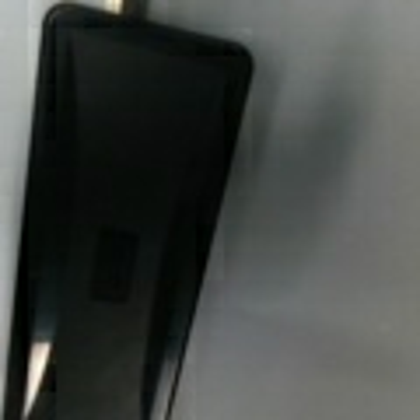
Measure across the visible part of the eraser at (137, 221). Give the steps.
Actual span ≈ 4.7 cm
Opposite edges: (27, 210), (212, 229)
Apparent span = √((212 − 27)² + (229 − 210)²) = 186 px
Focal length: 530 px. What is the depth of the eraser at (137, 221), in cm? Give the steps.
Distance from the camera = focal length × actual span / apparent span = 530 × 4.7 / 186 = 13.4 cm
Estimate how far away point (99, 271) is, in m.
0.142
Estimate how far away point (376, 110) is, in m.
0.179
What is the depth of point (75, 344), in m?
0.149
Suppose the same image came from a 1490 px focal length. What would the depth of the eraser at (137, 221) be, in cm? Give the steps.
Distance from the camera = focal length × actual span / apparent span = 1490 × 4.7 / 186 = 37.7 cm
